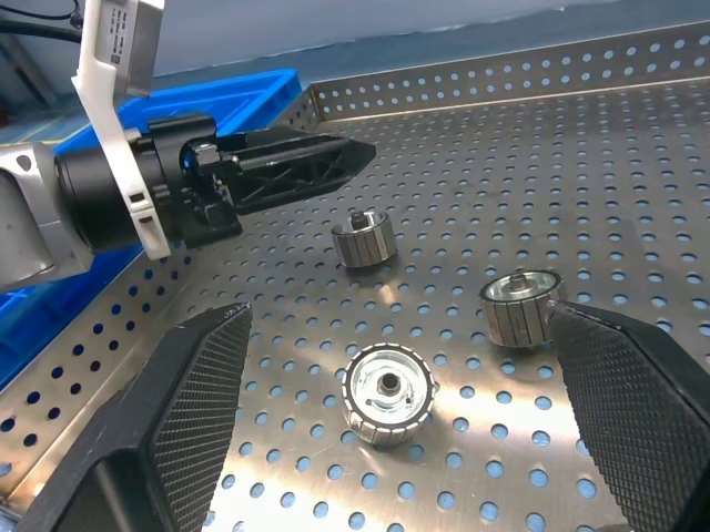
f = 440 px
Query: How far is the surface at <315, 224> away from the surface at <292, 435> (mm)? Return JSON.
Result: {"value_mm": 177}
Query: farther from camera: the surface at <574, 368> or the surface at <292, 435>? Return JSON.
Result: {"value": "surface at <292, 435>"}
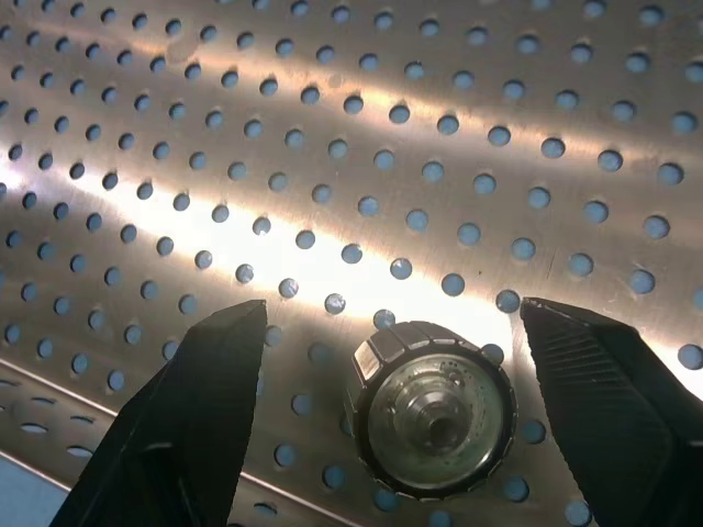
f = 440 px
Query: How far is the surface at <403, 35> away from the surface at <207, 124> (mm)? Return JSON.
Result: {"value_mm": 74}
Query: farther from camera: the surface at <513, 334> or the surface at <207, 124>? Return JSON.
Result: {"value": "surface at <207, 124>"}
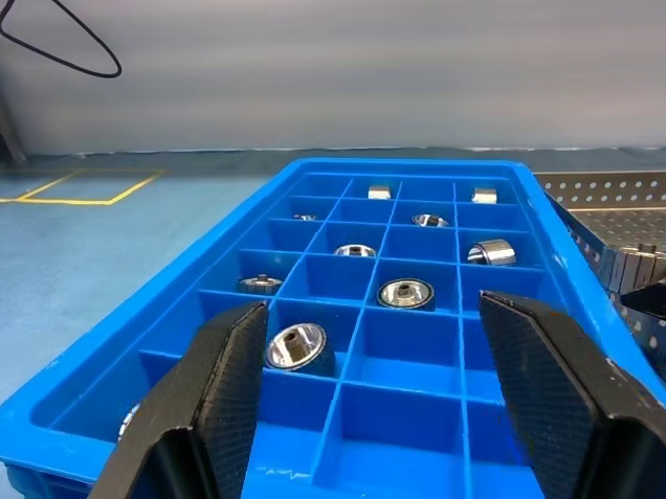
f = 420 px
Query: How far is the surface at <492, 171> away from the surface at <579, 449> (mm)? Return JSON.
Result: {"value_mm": 363}
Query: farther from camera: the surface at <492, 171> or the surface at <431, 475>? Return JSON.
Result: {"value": "surface at <492, 171>"}
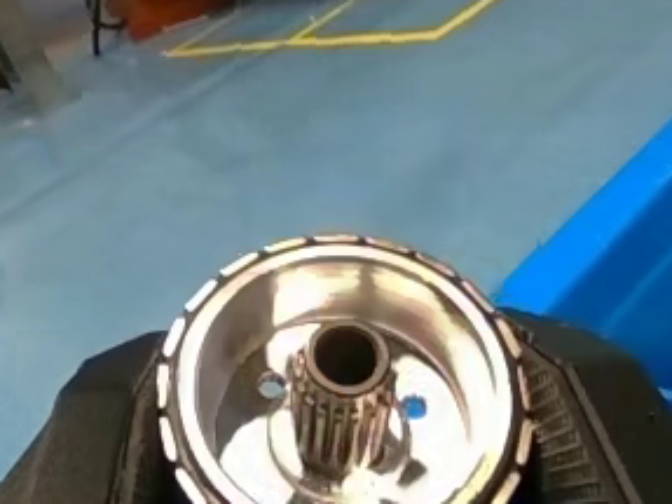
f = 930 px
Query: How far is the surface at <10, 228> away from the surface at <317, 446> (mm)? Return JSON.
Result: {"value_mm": 480}
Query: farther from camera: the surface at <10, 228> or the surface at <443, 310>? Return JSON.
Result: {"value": "surface at <10, 228>"}
